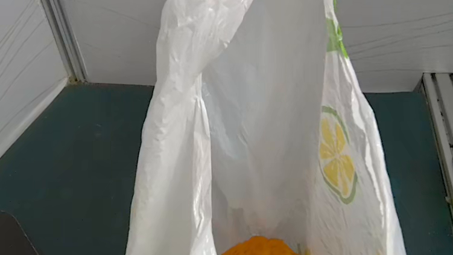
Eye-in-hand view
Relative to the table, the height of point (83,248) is 0.0 cm.
